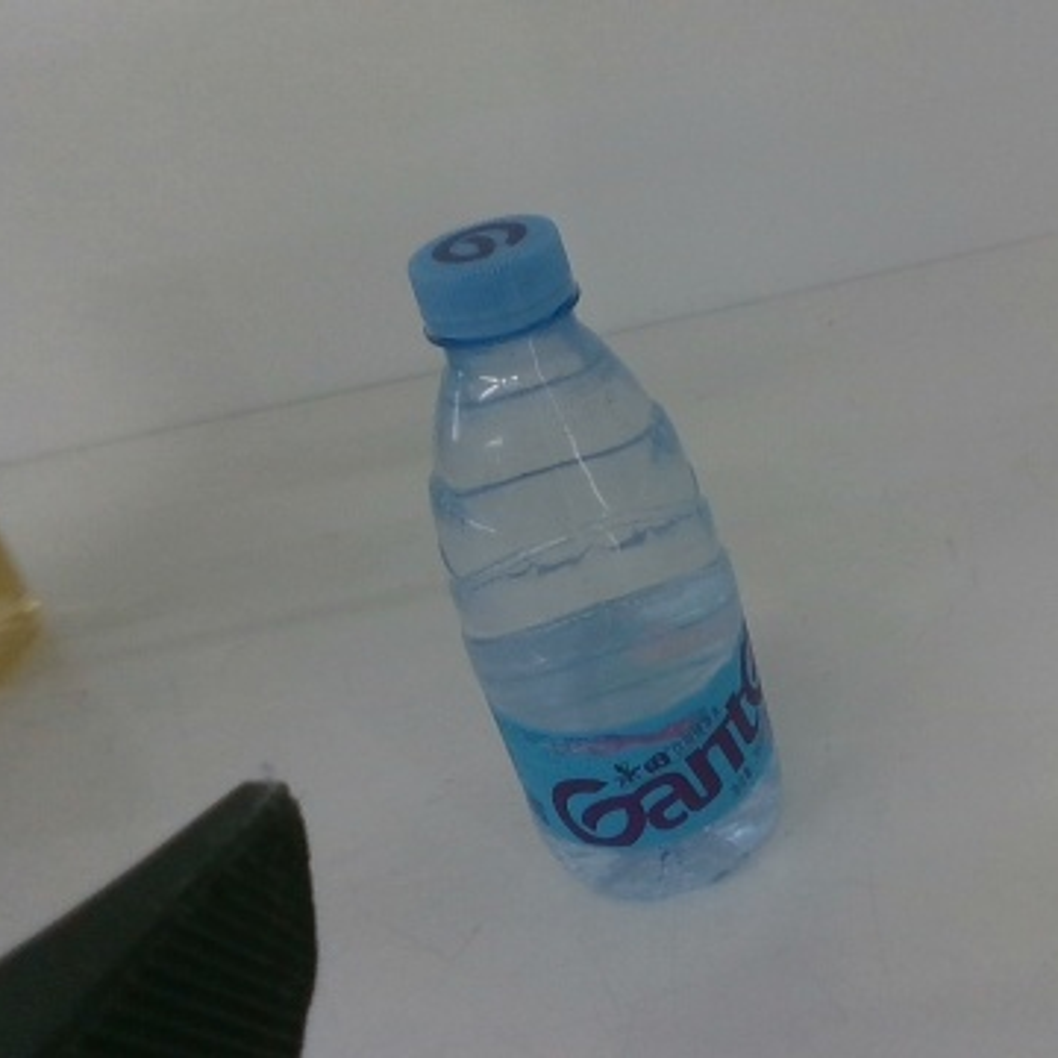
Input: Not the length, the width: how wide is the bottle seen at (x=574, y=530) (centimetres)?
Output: Something like 6.0 centimetres.
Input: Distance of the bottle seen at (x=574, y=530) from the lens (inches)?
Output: Looks like 10.9 inches.
